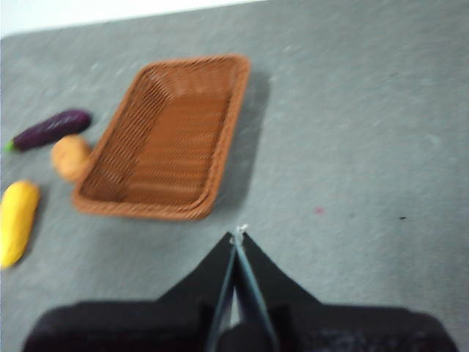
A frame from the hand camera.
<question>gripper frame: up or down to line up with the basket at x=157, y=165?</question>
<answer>down</answer>
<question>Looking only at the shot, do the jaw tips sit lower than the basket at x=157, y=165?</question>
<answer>yes</answer>
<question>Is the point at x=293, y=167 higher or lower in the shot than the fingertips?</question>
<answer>higher</answer>
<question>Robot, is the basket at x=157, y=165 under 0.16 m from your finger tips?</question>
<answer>no</answer>
